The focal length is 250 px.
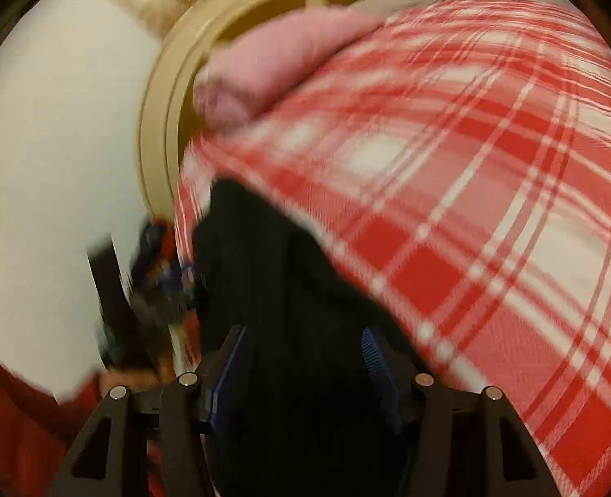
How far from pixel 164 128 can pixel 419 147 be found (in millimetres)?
945

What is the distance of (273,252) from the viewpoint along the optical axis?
0.644 ft

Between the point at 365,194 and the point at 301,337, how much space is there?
11.2cm

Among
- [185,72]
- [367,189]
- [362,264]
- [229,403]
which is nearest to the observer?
[229,403]

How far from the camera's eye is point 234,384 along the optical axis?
0.275 feet

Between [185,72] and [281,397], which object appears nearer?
[281,397]

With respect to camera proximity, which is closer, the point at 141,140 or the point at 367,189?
the point at 367,189

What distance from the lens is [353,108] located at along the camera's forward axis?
0.928ft

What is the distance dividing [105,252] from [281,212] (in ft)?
0.532

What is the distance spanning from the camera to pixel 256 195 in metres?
0.268

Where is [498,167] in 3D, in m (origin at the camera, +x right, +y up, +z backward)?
(0.125, 0.055, -0.122)

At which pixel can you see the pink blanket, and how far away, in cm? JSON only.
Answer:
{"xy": [284, 58], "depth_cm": 43.8}

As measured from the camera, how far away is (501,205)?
11.1cm

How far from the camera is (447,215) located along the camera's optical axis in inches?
5.16

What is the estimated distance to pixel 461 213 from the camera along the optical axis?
12.6cm

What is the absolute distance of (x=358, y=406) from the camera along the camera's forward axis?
0.345 ft

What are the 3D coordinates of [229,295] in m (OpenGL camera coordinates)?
(-0.064, -0.039, -0.202)

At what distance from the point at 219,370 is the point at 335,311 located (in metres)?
0.081
